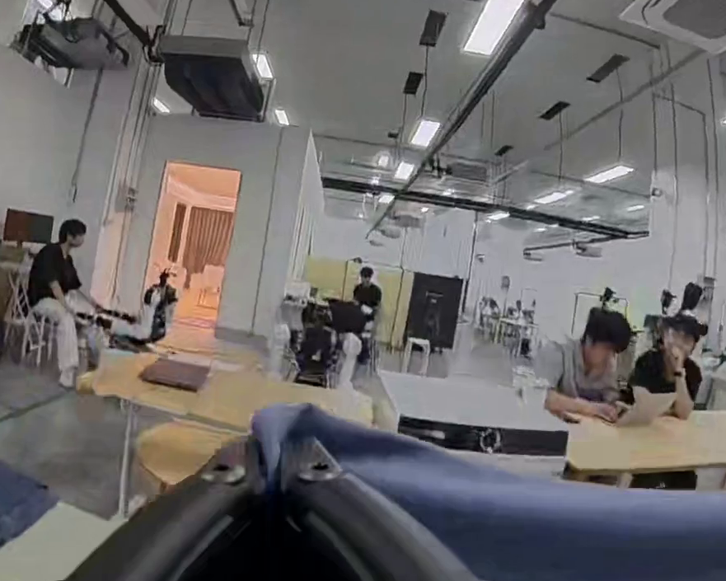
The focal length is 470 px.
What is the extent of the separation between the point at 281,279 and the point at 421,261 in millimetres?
3712

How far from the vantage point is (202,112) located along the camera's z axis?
595.2 centimetres

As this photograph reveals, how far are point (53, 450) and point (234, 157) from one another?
4890 mm

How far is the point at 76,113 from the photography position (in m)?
5.11

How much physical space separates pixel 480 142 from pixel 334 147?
3167 millimetres

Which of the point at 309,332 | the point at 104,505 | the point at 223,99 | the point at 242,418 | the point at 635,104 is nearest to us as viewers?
the point at 242,418

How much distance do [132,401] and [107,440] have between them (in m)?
1.56

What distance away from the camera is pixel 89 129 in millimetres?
5193

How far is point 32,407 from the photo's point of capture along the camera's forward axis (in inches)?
99.33

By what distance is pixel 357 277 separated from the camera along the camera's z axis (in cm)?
789.9

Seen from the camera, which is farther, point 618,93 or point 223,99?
point 618,93

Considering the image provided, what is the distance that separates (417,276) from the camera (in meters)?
8.32

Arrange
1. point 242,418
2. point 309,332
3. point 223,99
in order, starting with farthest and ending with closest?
point 223,99
point 309,332
point 242,418

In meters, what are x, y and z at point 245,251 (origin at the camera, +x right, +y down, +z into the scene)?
(-1.580, -0.518, 6.214)

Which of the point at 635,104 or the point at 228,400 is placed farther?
the point at 635,104

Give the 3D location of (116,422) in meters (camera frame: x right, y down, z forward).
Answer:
(-1.609, 0.941, 2.801)

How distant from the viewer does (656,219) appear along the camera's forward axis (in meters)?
6.26

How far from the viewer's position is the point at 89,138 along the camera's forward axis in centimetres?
520.1

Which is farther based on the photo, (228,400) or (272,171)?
(272,171)

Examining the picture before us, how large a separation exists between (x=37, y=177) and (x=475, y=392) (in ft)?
18.07

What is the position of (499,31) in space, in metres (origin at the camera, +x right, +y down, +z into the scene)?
(1.286, -2.168, 3.599)

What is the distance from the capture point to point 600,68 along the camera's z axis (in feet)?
23.16

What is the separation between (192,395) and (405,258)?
7860 mm
